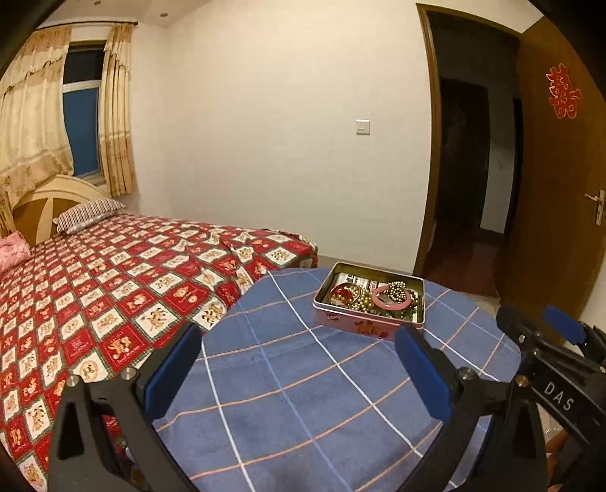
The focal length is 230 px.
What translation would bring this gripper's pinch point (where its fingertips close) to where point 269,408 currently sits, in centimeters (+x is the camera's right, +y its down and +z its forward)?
(-3.5, 16.1, 12.4)

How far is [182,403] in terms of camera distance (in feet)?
0.784

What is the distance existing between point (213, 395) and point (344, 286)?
1.068 ft

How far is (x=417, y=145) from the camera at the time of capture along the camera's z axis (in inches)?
45.06

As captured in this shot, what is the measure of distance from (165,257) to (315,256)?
1.665 ft

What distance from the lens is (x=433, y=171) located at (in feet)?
3.812

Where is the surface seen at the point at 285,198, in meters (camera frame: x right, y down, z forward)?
(-0.082, -0.431, 1.651)

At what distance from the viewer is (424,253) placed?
1.408 metres

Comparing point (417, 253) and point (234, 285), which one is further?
point (417, 253)

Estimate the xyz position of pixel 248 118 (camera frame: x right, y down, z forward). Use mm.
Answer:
(-355, -1039, 1479)

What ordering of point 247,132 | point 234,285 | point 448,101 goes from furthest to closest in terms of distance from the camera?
1. point 448,101
2. point 247,132
3. point 234,285

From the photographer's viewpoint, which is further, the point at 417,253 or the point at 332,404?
the point at 417,253

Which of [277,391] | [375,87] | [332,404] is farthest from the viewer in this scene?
[375,87]

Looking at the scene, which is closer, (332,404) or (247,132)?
(332,404)

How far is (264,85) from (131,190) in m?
1.488

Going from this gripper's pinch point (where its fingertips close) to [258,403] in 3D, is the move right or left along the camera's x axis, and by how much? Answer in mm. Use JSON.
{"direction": "left", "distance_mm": 50}

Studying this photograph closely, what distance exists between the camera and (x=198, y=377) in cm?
28.3

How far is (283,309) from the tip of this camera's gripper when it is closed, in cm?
31.6

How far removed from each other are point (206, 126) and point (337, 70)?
114.3cm

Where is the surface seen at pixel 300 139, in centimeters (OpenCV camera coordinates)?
(2.8, -79.8, 142.3)

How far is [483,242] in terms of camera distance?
2.352m

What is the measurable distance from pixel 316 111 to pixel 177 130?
135.4cm

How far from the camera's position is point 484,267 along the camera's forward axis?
1739 mm

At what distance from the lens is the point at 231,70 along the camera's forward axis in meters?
1.329

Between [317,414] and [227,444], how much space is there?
0.394ft

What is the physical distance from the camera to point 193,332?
0.316 ft

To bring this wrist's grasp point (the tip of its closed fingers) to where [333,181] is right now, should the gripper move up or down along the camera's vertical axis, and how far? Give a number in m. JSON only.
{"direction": "up", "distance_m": 0.539}
